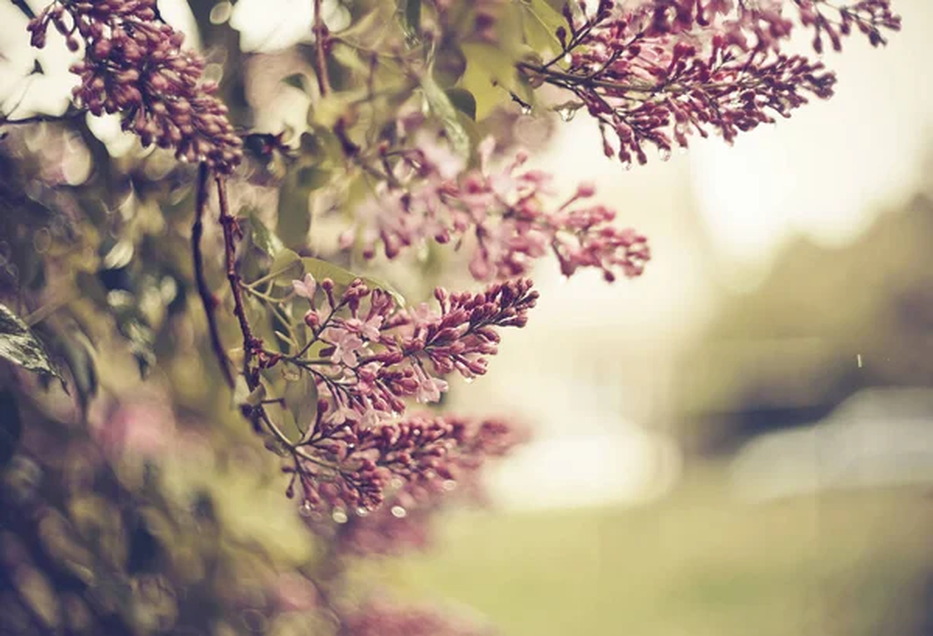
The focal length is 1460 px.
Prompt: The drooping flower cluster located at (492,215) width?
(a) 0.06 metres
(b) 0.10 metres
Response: (a)

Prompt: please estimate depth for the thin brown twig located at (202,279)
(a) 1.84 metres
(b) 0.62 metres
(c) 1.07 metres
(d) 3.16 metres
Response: (b)

